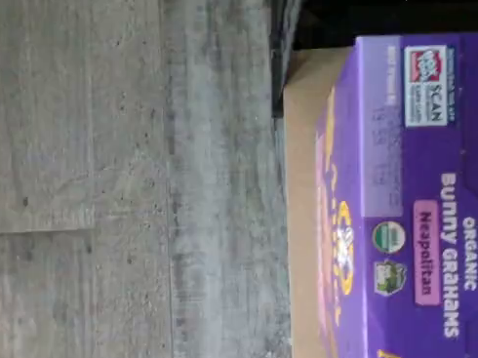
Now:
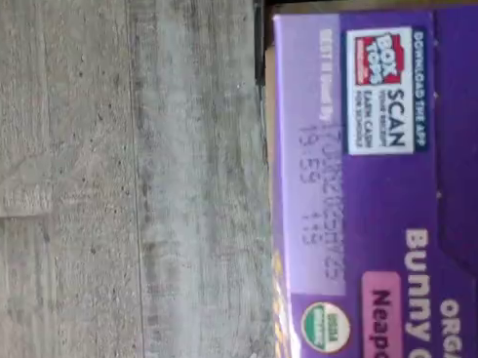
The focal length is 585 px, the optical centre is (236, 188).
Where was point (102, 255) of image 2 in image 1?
[137, 264]
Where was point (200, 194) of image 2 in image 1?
[223, 211]
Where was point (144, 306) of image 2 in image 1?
[173, 310]
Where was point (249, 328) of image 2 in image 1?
[265, 329]
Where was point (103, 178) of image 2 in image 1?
[139, 197]
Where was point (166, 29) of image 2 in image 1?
[195, 71]
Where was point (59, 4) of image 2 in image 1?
[104, 49]
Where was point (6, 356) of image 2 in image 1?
[50, 355]
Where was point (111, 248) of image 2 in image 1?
[145, 258]
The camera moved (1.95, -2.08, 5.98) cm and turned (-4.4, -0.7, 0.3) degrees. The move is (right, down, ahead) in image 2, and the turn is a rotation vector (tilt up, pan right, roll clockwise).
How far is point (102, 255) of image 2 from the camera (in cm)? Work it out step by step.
In image 1: (137, 264)
Lens distortion: small
With the camera's turn undone = (137, 264) rotated by (4.4, 0.7, -0.3) degrees = (145, 219)
Disparity in x = 145 - 102 = 43 px
Pixels from centre = 145 - 236 = -91 px
Depth = (focal length * move right - pixels from centre * move ahead) / disparity = (585 * 1.95 - (-91) * 5.98) / 43 = (1140.75 - (-544.18)) / 43 = 1684.93 / 43 = 39.2 cm
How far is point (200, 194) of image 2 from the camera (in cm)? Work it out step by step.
In image 1: (223, 211)
Lens distortion: small
With the camera's turn undone = (223, 211) rotated by (4.4, 0.7, -0.3) degrees = (230, 166)
Disparity in x = 230 - 200 = 30 px
Pixels from centre = 230 - 236 = -6 px
Depth = (focal length * move right - pixels from centre * move ahead) / disparity = (585 * 1.95 - (-6) * 5.98) / 30 = (1140.75 - (-35.88)) / 30 = 1176.63 / 30 = 39.2 cm
